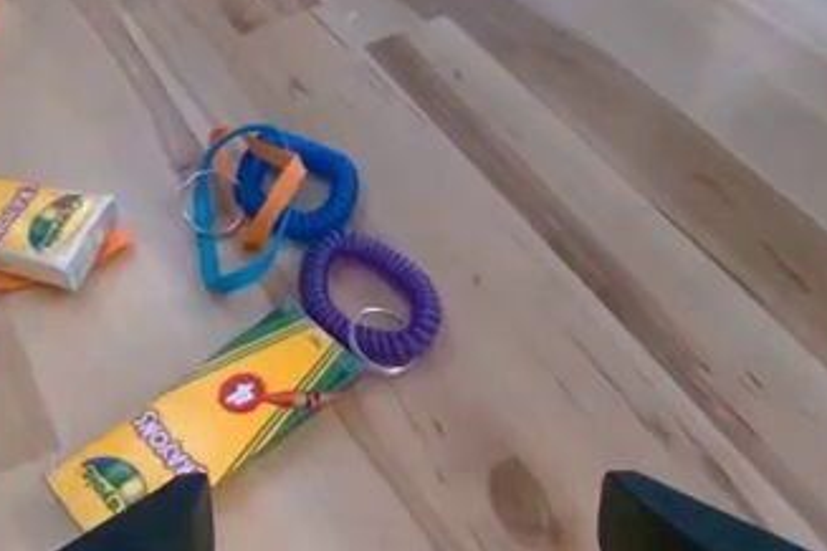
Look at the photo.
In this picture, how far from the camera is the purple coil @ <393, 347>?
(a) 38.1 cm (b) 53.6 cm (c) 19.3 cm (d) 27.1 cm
d
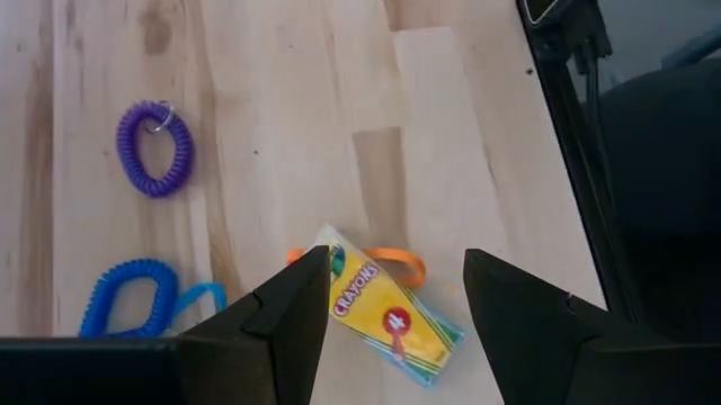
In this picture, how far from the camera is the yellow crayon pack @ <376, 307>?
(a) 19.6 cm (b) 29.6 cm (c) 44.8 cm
a
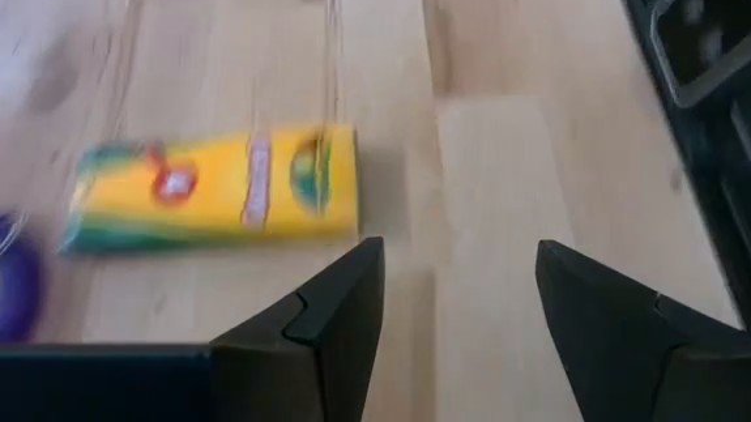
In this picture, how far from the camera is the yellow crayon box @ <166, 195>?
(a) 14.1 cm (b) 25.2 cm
a
